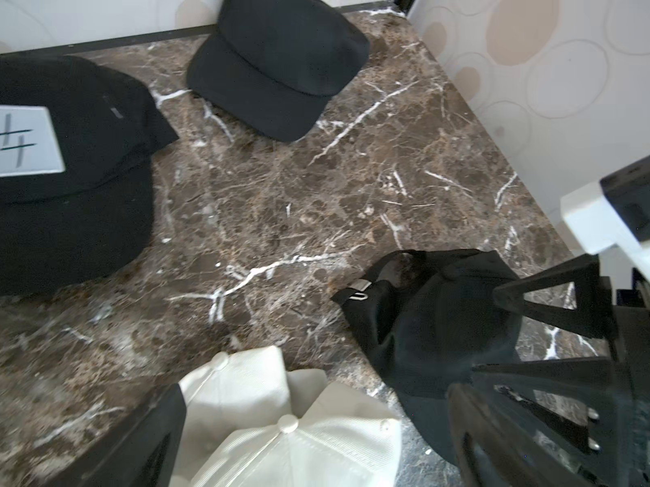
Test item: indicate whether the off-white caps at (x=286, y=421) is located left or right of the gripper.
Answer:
left
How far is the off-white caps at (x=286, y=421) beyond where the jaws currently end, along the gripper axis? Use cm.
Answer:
6 centimeters
